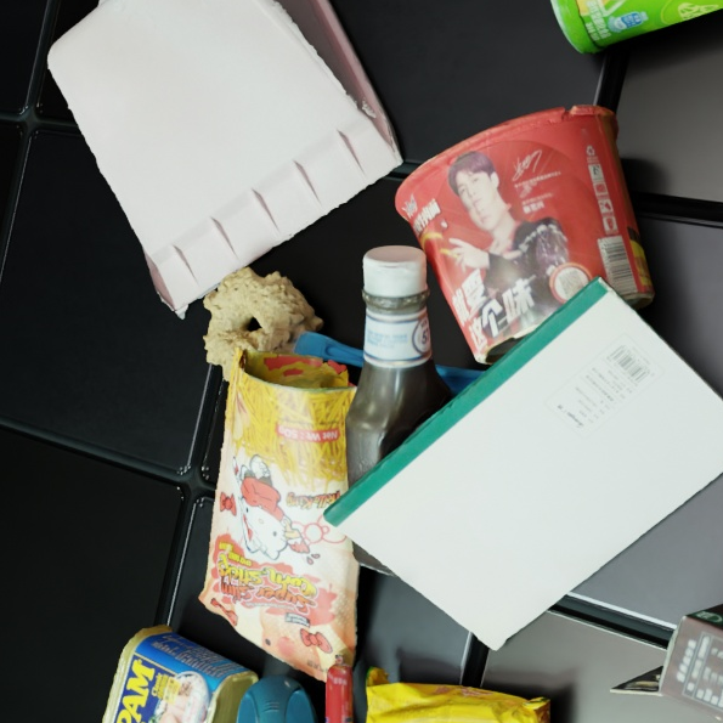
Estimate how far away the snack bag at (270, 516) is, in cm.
73.4
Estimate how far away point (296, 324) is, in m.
0.726
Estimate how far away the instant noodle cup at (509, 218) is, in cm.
64.4
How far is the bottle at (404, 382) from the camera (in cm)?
66.6
